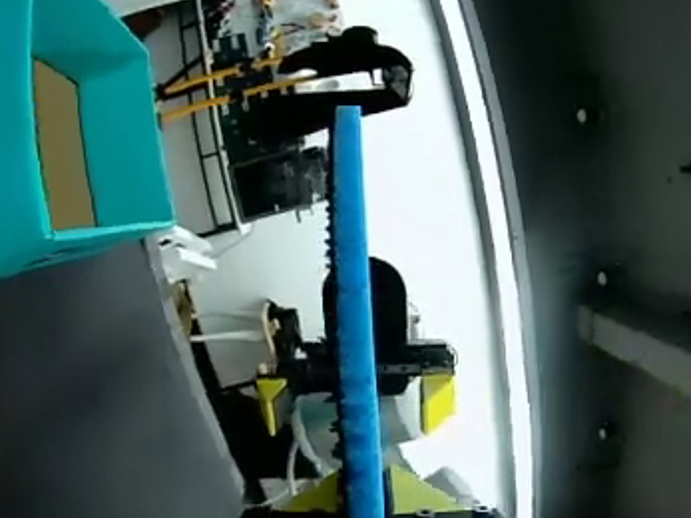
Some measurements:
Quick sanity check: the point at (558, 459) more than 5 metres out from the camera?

no

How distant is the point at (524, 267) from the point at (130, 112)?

2.91 metres

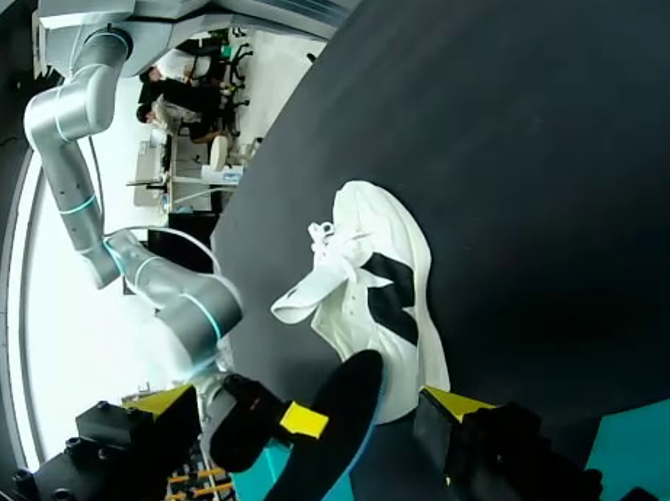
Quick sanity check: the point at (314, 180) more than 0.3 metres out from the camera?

yes

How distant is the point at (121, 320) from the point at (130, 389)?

0.72 metres

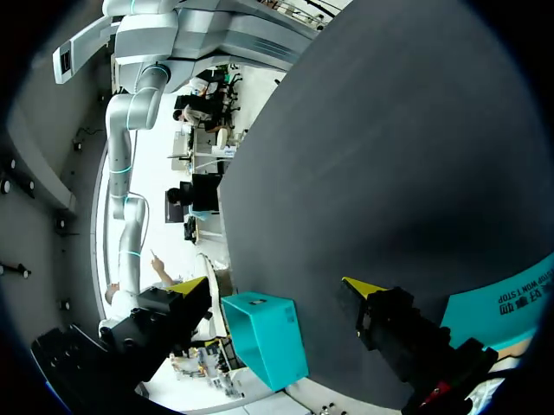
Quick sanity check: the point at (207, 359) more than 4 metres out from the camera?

no

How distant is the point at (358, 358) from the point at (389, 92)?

0.54 metres

